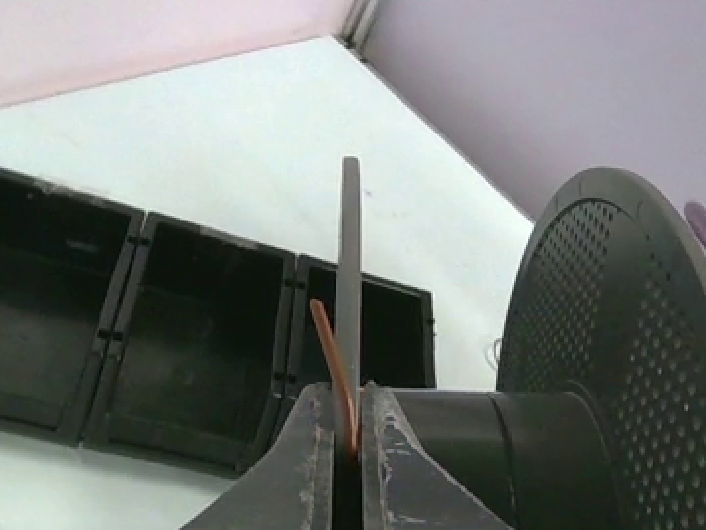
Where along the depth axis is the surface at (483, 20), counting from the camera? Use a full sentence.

The distance between the lens and the surface at (483, 20) is 953 millimetres.

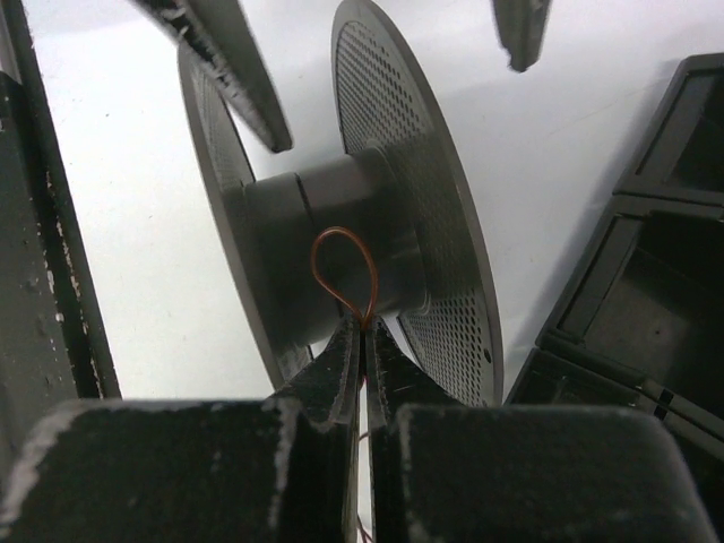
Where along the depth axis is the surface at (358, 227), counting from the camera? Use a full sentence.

The distance between the lens and the surface at (358, 227) is 184 millimetres.

